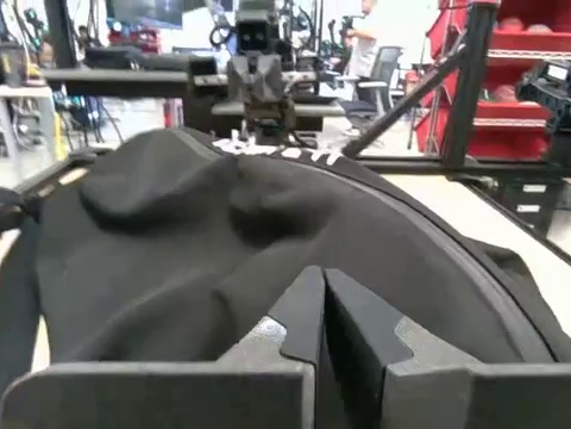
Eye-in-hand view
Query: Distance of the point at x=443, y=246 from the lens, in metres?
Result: Around 0.158 m.
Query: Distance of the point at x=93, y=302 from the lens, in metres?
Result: Around 0.288 m.
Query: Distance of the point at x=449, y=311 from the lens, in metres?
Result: Around 0.140 m.
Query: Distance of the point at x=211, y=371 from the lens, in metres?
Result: Around 0.035 m.
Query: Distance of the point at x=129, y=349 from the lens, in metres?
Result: Around 0.219 m.
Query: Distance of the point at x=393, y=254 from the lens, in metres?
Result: Around 0.159 m.
